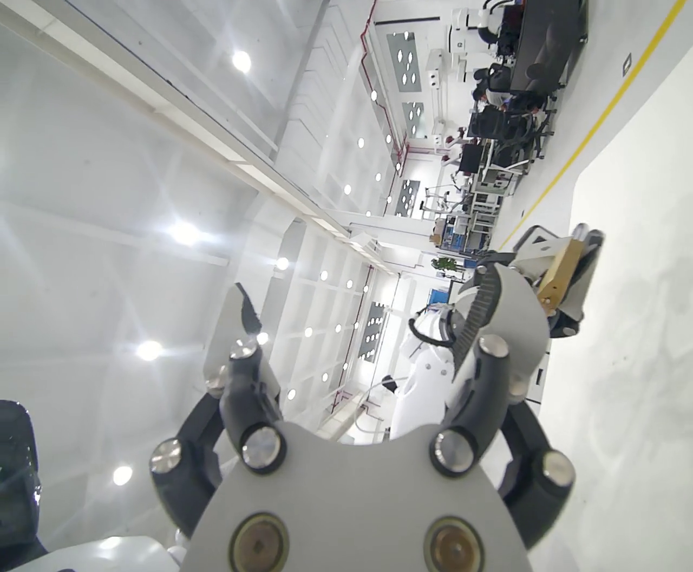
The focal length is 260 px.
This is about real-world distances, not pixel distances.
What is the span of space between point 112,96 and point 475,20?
391.2 cm

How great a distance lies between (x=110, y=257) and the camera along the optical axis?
251.1 cm

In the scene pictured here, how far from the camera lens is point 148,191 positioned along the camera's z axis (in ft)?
8.838

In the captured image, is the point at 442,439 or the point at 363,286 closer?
the point at 442,439

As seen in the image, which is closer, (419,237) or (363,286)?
(419,237)

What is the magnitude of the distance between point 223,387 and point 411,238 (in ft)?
17.576

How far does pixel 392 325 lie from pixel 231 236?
428.8cm

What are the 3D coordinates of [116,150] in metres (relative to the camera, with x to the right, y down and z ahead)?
(-2.399, -1.223, 2.391)

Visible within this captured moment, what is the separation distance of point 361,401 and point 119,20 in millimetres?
7125

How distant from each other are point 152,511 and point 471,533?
16.853 ft

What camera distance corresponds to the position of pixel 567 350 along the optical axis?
44.6 cm

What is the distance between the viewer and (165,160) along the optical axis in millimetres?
2771

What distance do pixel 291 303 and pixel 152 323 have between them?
2.216m

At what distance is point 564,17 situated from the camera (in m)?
2.336

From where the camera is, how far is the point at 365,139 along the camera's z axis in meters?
5.823

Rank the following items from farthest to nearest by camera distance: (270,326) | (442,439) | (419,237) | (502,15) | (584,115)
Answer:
1. (419,237)
2. (270,326)
3. (502,15)
4. (584,115)
5. (442,439)

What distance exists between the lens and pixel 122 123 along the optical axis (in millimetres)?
2378

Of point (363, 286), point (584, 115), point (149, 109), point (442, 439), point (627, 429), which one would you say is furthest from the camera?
point (363, 286)

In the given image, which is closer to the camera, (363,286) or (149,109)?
(149,109)

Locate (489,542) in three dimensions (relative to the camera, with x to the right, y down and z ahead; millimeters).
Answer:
(24, 49, 43)

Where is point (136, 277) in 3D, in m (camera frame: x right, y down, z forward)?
(-2.441, 0.048, 2.734)

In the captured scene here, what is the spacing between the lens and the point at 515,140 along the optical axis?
3.441 m

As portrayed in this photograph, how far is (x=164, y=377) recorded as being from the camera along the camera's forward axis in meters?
3.101
